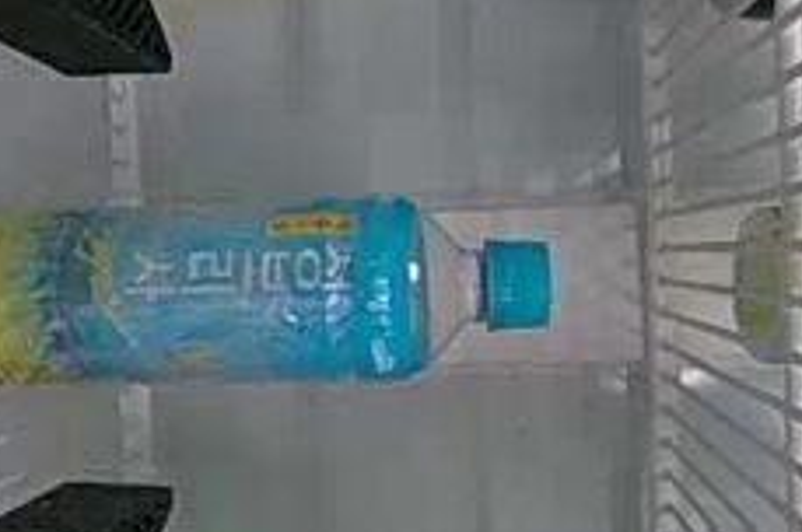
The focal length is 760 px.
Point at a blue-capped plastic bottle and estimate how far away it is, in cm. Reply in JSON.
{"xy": [327, 288], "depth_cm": 23.3}
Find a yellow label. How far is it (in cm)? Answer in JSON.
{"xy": [316, 222], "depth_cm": 24.3}
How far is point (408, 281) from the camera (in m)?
0.237
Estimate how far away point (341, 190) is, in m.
0.421
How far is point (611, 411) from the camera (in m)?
0.422
